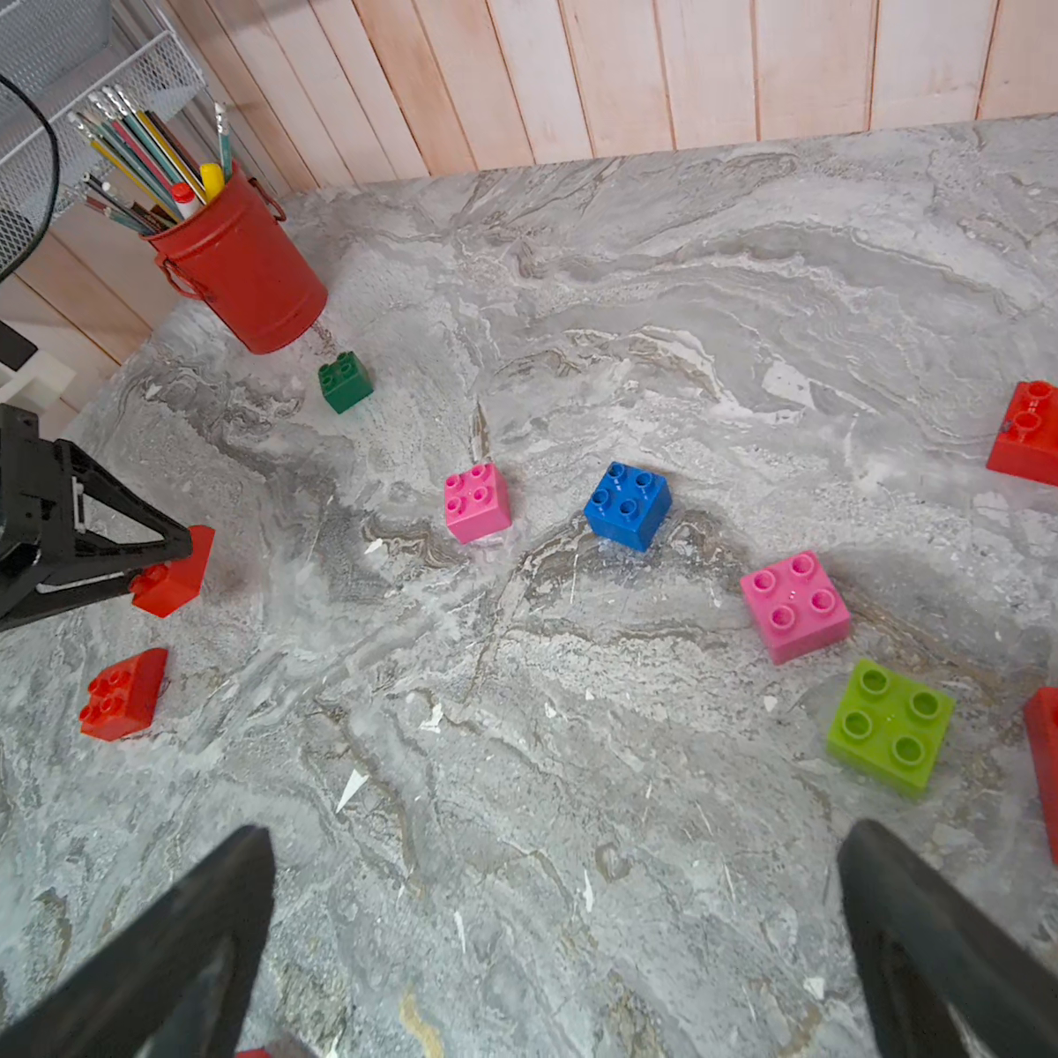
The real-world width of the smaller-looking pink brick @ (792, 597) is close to three centimetres.
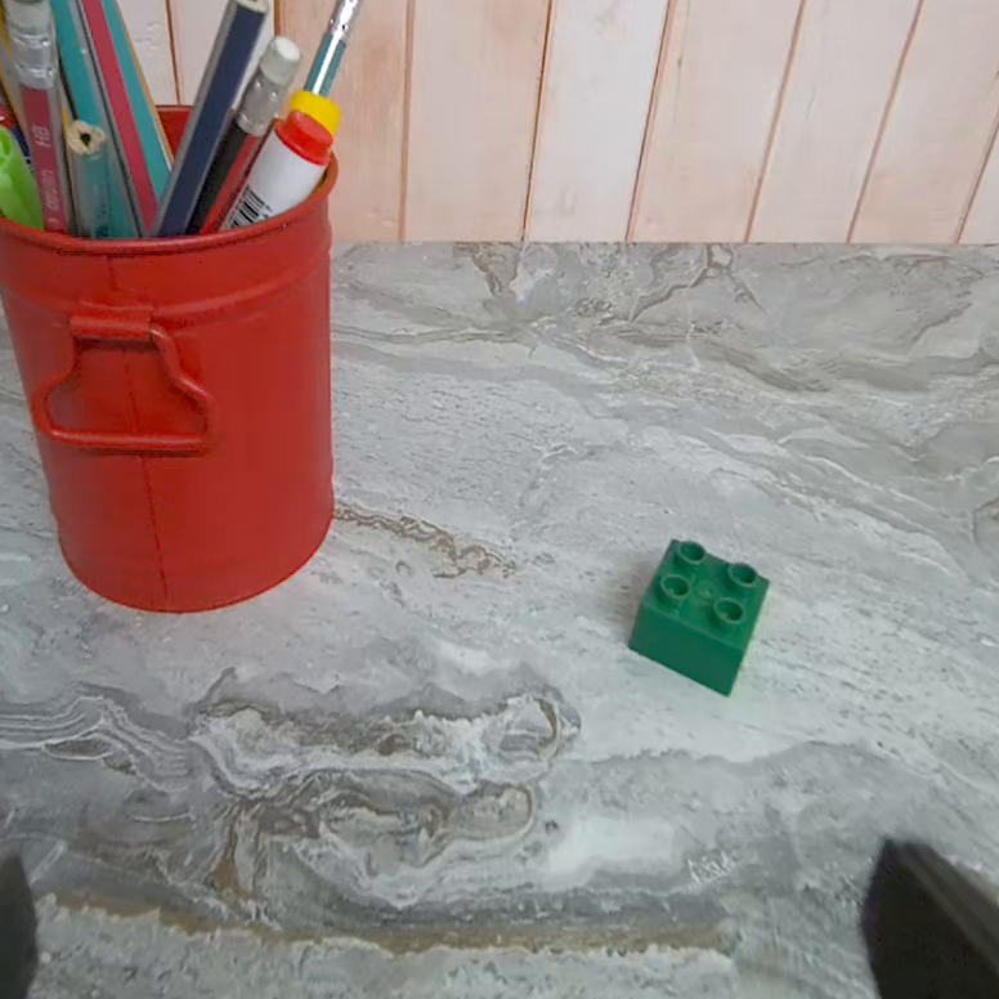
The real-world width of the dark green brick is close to three centimetres.
